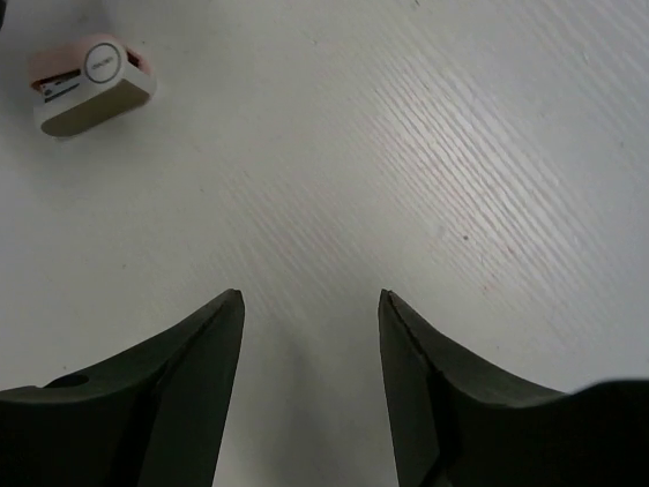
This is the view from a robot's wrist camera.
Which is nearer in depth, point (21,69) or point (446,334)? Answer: Point (446,334).
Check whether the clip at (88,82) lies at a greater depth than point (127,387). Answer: Yep.
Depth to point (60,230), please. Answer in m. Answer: About 0.260 m.
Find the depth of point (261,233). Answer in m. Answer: About 0.235 m.
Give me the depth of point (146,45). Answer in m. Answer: About 0.252 m.
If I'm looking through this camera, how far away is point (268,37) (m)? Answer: About 0.238 m.
